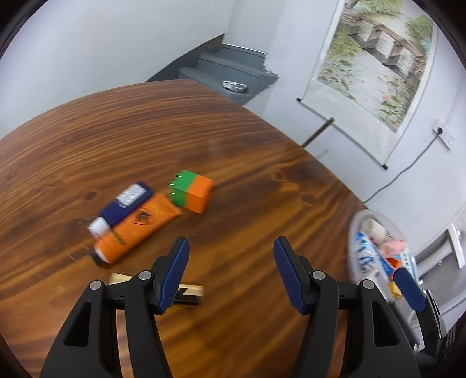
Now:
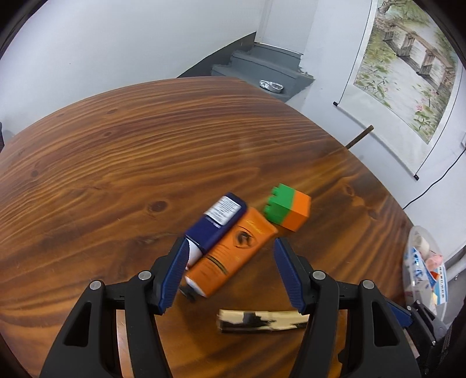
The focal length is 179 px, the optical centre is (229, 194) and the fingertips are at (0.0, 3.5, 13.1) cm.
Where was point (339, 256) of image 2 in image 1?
[252, 239]
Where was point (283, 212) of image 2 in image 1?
[183, 195]
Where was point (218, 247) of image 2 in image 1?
[121, 223]
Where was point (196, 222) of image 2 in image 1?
[109, 204]
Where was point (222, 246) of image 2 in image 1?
[124, 222]
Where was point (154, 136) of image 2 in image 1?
[100, 139]
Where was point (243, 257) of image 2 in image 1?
[140, 231]
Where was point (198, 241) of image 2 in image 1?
[108, 219]
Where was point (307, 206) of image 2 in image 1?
[206, 188]
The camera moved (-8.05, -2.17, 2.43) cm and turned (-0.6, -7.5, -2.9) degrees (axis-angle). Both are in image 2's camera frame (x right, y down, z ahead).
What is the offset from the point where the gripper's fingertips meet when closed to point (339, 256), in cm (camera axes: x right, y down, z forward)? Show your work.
Same point in image 1: (252, 239)
Lens distortion: too large to triangulate
Estimated depth: about 17.5 cm
Right of the camera: about 13.1 cm
Down from the camera: about 7.3 cm
From the fingertips = (right, down, depth) - fingertips = (13.1, 7.3, 17.5) - (0.0, 3.5, 13.1) = (13.1, 3.8, 4.4) cm
Is that point where the fingertips would close? no
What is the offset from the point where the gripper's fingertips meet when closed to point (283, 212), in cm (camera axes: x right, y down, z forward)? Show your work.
Same point in image 1: (183, 195)
Lens distortion: small
Corrected for the turn = (183, 195) rotated by (0.6, 7.5, 2.9) degrees = (207, 191)
Parallax in x = 207 - 283 = -76 px
Pixels from centre = 207 - 229 = -22 px
Depth = (focal length * move right - pixels from centre * move ahead) / parallax = (179 * (-8.05) - (-22) * 2.43) / (-76) = (-1440.95 - (-53.46)) / (-76) = -1387.49 / (-76) = 18.3 cm
Right of the camera: about 5.7 cm
Down from the camera: about 1.9 cm
From the fingertips = (right, down, depth) - fingertips = (5.7, 1.9, 18.3) - (0.0, 3.5, 13.1) = (5.7, -1.6, 5.2) cm
Is that point where the fingertips would close? no
